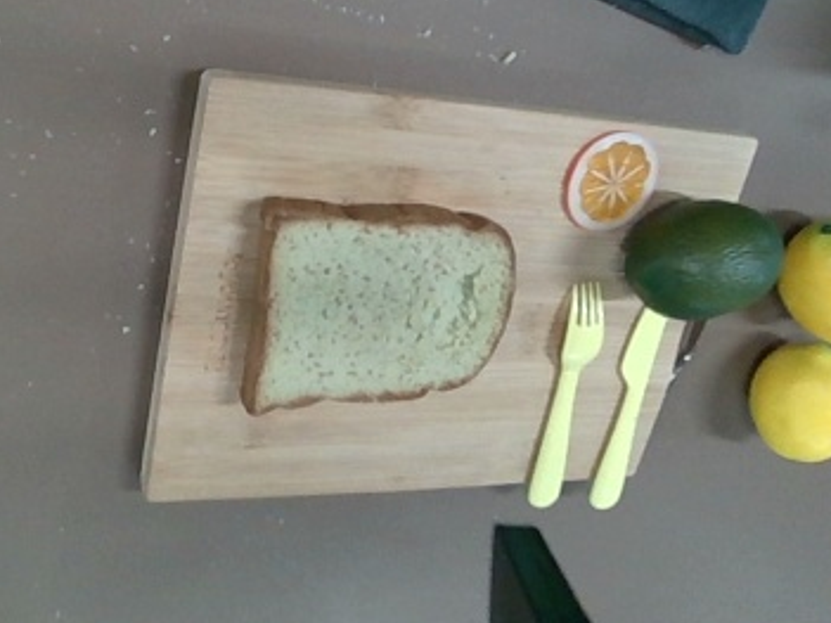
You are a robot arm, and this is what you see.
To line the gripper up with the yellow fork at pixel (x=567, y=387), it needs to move one hundred eighty-one millimetres right.
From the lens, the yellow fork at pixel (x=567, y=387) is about five hundred forty-nine millimetres away.
